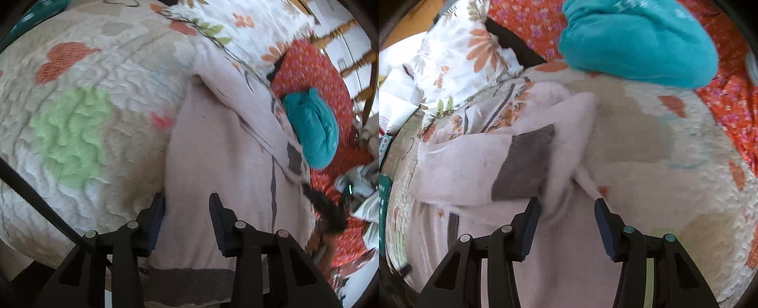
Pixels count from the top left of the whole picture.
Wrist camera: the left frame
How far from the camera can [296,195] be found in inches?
12.15

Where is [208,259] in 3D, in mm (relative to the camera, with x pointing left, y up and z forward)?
(-23, -110, 130)

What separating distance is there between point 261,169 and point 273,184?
49 mm

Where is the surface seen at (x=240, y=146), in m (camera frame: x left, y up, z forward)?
(-0.078, 0.018, 0.204)

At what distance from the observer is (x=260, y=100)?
29.6 cm

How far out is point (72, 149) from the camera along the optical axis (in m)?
0.094

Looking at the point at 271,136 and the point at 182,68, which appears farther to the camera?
the point at 271,136

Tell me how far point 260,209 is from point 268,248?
15.5 cm

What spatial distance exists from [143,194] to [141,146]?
0.047m

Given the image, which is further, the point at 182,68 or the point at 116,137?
the point at 182,68

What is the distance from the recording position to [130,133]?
0.436 ft

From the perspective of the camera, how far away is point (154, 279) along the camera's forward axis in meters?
0.094

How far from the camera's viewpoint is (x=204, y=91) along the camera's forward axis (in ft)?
0.709

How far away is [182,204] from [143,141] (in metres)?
0.072

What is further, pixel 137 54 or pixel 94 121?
pixel 137 54

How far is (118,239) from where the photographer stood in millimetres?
62

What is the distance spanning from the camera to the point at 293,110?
0.439 m
